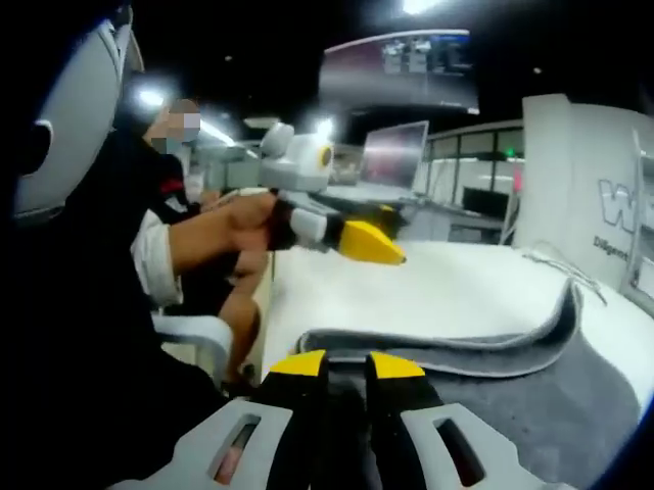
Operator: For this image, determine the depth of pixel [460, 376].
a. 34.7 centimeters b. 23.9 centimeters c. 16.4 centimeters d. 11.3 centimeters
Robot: d.
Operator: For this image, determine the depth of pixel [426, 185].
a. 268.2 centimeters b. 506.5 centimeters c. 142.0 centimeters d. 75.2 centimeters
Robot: b.
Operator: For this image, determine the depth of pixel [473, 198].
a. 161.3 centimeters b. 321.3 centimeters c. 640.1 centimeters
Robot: b.
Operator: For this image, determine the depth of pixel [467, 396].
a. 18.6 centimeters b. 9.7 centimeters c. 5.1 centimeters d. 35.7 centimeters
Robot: b.
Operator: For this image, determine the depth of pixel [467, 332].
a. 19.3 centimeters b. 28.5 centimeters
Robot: a.
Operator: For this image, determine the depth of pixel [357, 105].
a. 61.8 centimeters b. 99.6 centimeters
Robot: a.
